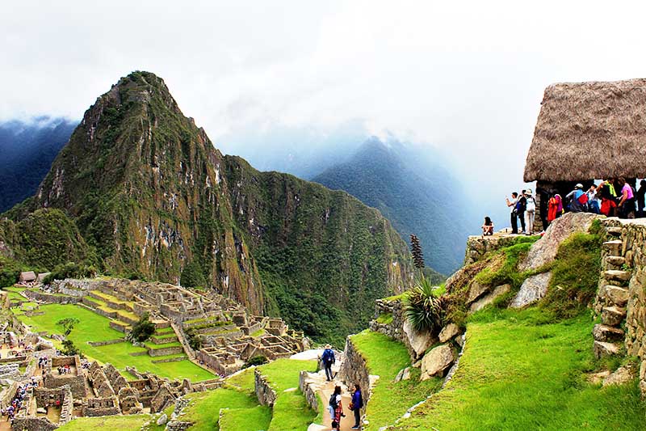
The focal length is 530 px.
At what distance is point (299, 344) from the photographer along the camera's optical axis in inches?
1919

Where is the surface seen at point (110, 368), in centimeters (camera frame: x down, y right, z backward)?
(855, -1192, -2981)

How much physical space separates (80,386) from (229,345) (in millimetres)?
22104

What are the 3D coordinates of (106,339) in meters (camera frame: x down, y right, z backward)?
(10.85, -19.03, -46.72)

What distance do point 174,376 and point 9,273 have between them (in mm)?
49872

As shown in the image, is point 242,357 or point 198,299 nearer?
point 242,357

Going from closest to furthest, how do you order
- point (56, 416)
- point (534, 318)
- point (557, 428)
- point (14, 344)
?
point (557, 428) → point (534, 318) → point (56, 416) → point (14, 344)

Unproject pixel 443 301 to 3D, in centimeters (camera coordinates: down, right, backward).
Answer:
(197, 278, -1224)

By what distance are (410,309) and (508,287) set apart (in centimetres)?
234

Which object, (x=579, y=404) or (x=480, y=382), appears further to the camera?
(x=480, y=382)

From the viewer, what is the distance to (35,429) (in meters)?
17.9

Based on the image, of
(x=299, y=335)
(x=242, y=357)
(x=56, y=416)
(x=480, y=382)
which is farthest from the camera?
(x=299, y=335)

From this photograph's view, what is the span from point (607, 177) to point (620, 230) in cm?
520

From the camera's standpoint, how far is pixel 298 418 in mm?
14016

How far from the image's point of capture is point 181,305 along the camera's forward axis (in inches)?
2224

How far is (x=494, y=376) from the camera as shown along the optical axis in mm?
8273

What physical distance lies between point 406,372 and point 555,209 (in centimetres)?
540

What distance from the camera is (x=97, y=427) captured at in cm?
1930

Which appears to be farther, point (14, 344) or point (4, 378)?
point (14, 344)

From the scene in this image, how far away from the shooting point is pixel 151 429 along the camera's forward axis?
18.5 m

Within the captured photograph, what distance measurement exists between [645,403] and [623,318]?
1734mm

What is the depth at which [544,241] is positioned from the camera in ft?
37.0

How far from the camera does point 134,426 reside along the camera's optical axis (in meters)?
19.9
